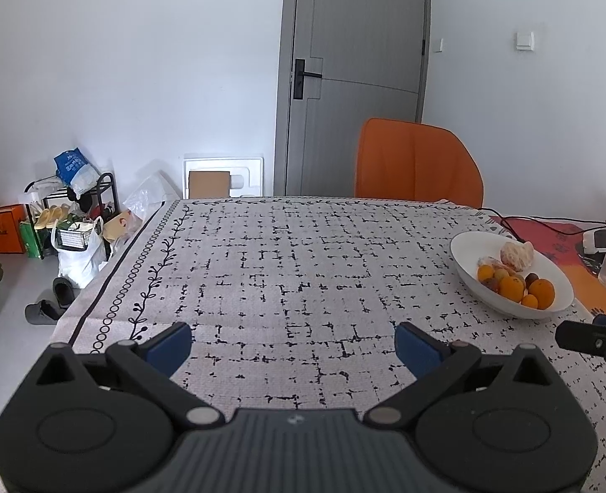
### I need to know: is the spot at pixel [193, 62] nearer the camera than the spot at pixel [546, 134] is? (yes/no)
No.

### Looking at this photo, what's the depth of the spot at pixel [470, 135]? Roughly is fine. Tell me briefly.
Depth: 1.3 metres.

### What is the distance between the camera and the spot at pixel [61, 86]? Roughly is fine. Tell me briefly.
Roughly 1.3 metres from the viewpoint.

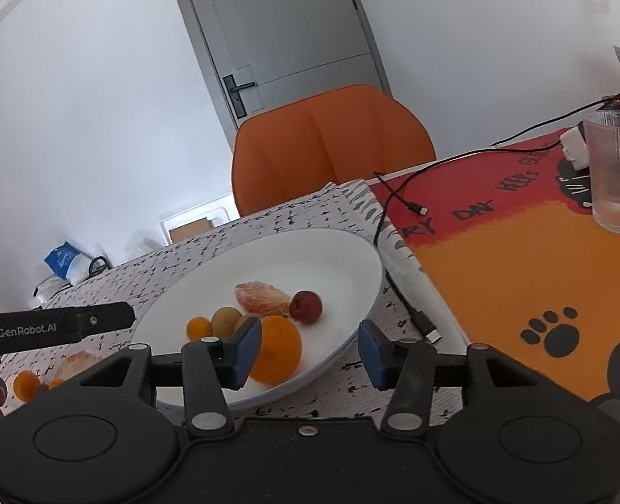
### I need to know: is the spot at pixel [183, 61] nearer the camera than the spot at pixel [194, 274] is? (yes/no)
No.

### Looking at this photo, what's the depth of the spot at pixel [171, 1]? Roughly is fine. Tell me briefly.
Depth: 1.2 metres.

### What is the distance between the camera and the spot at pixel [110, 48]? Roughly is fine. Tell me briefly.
Roughly 1.3 metres from the viewpoint.

